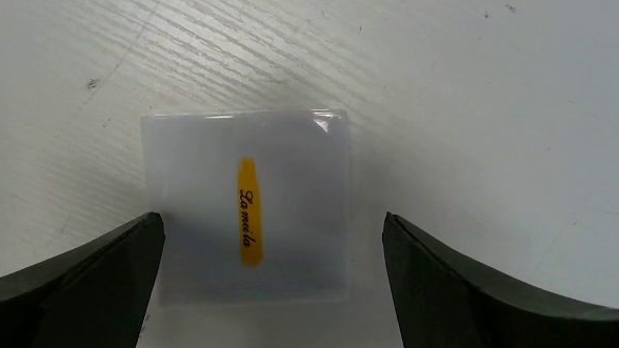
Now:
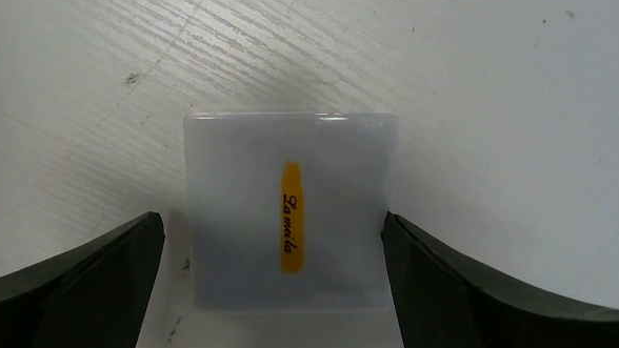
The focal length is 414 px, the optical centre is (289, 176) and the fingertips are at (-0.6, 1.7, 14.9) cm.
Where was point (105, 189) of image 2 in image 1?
[71, 191]
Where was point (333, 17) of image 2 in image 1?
[283, 18]
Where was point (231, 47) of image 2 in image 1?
[186, 51]
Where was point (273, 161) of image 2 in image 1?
[228, 158]
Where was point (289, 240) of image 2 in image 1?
[247, 234]
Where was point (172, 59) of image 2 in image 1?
[130, 64]
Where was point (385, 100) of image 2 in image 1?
[338, 96]
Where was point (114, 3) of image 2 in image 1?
[72, 12]
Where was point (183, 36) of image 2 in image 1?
[140, 41]
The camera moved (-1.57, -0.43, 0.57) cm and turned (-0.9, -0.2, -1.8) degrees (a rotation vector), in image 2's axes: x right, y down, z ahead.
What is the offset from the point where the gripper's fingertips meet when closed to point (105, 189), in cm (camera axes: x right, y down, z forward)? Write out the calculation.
In image 1: (71, 191)
Lens distortion: small
With the camera's turn undone = (71, 191) rotated by (0.9, 0.2, 1.8) degrees = (73, 178)
Parallax in x = 73 - 105 = -32 px
Pixels from centre = 73 - 289 = -216 px
Depth = (focal length × move right - pixels from centre × move ahead) / parallax = (414 × (-1.57) - (-216) × 0.57) / (-32) = (-649.98 - (-123.12)) / (-32) = -526.86 / (-32) = 16.5 cm
Right of the camera = (x - centre x) × depth / focal length = (105 - 289) × 16.5 / 414 = -7.3 cm
Down from the camera = (y - centre y) × depth / focal length = (189 - 176) × 16.5 / 414 = 0.5 cm
Offset = (right, down, depth) - fingertips = (-7.3, 0.5, 16.5) - (-0.6, 1.7, 14.9) = (-6.7, -1.2, 1.6) cm
Between the fingers? no
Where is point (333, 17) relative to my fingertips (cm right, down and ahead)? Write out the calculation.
In image 1: (283, 18)
Lens distortion: small
With the camera's turn undone = (283, 18) rotated by (0.9, 0.2, 1.8) degrees = (290, 10)
Parallax in x = 290 - 333 = -43 px
Pixels from centre = 290 - 289 = 1 px
Depth = (focal length × move right - pixels from centre × move ahead) / parallax = (414 × (-1.57) - 1 × 0.57) / (-43) = (-649.98 - 0.57) / (-43) = -650.55 / (-43) = 15.1 cm
Right of the camera = (x - centre x) × depth / focal length = (333 - 289) × 15.1 / 414 = 1.6 cm
Down from the camera = (y - centre y) × depth / focal length = (17 - 176) × 15.1 / 414 = -5.8 cm
Offset = (right, down, depth) - fingertips = (1.6, -5.8, 15.1) - (-0.6, 1.7, 14.9) = (2.2, -7.5, 0.2) cm
Between the fingers? no
